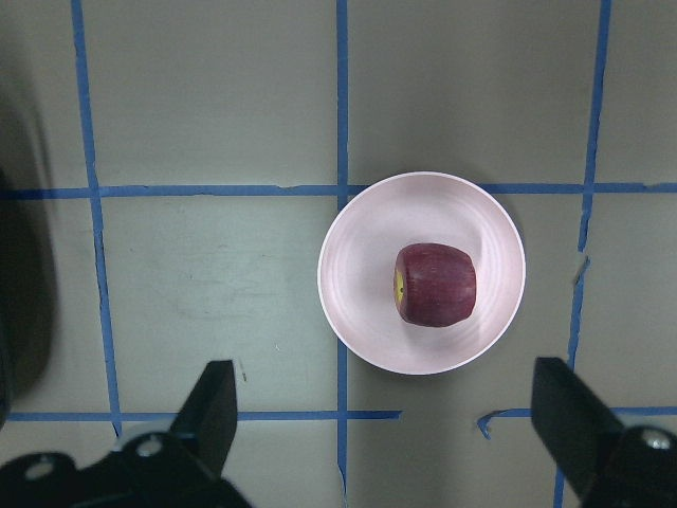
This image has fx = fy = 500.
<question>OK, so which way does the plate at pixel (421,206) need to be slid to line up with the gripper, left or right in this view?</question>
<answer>left</answer>
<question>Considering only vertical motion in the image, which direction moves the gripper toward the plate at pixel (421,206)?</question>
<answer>up</answer>
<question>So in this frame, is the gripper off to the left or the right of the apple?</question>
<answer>left</answer>
